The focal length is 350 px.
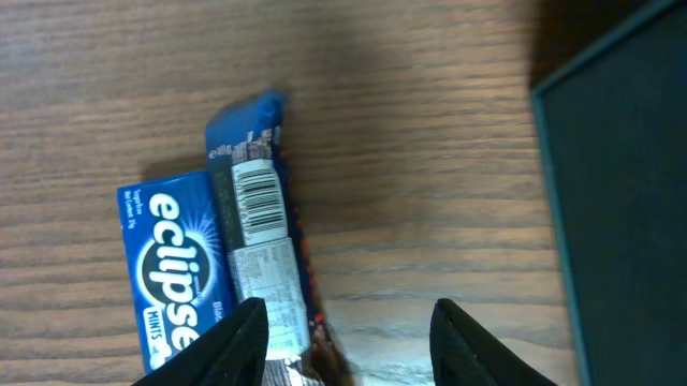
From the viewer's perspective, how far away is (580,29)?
0.521ft

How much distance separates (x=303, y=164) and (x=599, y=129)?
0.374ft

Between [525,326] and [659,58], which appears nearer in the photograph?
[659,58]

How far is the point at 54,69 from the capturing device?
16.1 cm

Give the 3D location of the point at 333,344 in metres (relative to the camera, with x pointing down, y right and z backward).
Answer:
(0.065, -0.006, -0.150)

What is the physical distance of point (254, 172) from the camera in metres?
0.128

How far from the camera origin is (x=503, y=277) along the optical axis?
0.152 m

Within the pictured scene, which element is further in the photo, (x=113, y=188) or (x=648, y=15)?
(x=113, y=188)

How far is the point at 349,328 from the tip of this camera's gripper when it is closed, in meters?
0.062

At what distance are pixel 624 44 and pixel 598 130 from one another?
2.8cm

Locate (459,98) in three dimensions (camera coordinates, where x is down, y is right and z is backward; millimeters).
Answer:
(-43, 51, -157)

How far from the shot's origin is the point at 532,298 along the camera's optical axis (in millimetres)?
152

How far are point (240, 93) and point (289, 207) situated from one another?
0.202 ft

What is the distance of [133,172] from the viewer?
0.157 metres

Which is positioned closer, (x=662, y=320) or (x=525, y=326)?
(x=662, y=320)

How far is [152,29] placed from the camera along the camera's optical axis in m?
0.161

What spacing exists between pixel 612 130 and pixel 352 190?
9.7 centimetres

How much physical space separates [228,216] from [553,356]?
150 mm

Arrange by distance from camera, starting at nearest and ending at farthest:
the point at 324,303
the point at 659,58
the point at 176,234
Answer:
the point at 659,58 < the point at 176,234 < the point at 324,303

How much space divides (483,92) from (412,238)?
0.241ft

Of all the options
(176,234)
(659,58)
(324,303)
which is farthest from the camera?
(324,303)

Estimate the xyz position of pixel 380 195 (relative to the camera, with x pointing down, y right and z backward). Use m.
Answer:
(0.001, 0.015, -0.155)

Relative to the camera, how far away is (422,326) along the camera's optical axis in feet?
0.496

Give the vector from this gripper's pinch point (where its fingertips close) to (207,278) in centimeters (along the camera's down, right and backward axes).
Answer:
(-0.2, -5.1, -3.5)

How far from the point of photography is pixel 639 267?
0.375 ft

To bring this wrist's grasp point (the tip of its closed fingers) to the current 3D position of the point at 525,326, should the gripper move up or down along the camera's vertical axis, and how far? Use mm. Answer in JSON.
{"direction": "down", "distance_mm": 24}

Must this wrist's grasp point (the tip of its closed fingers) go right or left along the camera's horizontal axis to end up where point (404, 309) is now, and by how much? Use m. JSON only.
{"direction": "right", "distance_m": 0.026}
